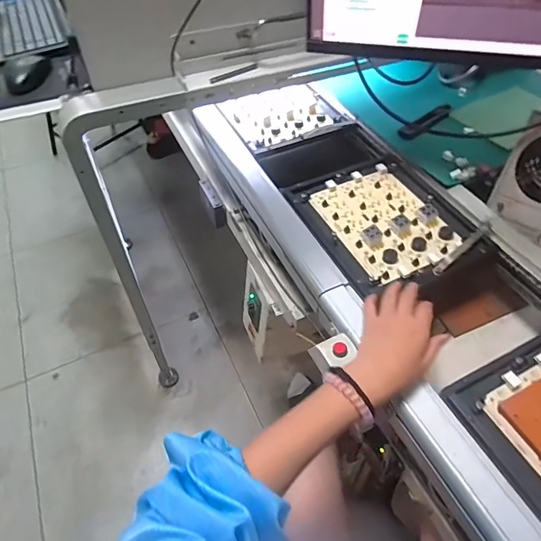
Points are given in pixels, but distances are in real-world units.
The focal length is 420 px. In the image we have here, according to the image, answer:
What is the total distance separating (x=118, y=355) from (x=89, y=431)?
232mm

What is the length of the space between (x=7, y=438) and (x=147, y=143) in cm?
134.1

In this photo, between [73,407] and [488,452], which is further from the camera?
[73,407]

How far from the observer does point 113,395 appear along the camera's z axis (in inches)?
49.45

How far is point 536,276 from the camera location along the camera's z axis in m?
0.596

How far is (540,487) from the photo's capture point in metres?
0.428

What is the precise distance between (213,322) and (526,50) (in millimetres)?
1143

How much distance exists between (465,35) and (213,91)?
1.266 ft

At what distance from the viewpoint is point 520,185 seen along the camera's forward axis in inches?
26.69

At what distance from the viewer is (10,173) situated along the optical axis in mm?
2014

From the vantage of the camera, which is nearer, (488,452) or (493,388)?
(488,452)

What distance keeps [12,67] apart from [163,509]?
2.470ft

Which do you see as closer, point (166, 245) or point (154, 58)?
point (154, 58)

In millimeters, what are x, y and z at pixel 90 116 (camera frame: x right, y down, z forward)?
(-289, -248, 677)

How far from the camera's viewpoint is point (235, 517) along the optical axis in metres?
0.352

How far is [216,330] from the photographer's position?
1.424 m

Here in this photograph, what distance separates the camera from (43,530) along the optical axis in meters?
1.076

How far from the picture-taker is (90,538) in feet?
3.545

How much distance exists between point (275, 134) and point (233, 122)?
99 millimetres

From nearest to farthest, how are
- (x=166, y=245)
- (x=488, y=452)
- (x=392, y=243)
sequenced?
(x=488, y=452) → (x=392, y=243) → (x=166, y=245)

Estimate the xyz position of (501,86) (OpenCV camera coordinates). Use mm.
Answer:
(511, -407, 918)

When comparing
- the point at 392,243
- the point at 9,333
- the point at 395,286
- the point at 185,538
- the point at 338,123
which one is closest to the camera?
the point at 185,538

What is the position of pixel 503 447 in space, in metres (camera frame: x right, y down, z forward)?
(0.248, 0.188, 0.452)
